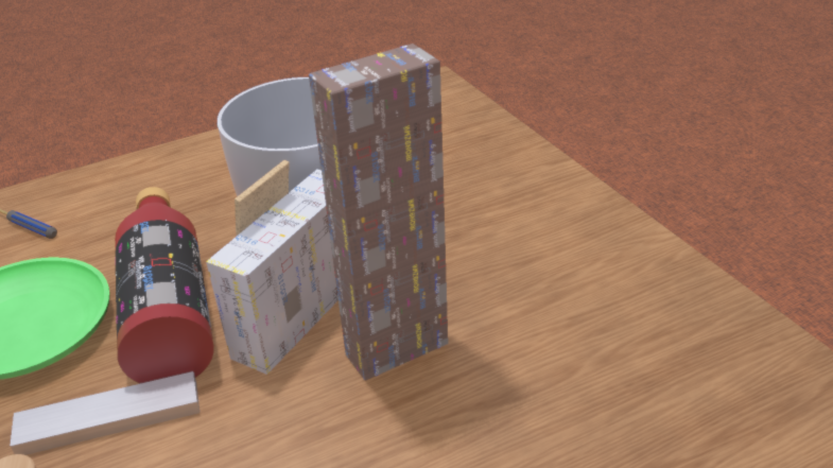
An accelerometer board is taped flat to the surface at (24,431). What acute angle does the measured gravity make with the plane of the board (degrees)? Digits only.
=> 90
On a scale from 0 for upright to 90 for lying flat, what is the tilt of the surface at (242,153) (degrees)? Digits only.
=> 0
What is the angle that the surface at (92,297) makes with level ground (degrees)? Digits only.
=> 26
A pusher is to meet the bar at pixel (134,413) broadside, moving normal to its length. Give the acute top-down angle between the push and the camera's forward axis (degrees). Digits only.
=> 17
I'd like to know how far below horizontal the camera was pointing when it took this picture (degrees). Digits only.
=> 36
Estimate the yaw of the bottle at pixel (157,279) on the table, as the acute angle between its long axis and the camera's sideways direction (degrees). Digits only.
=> 73
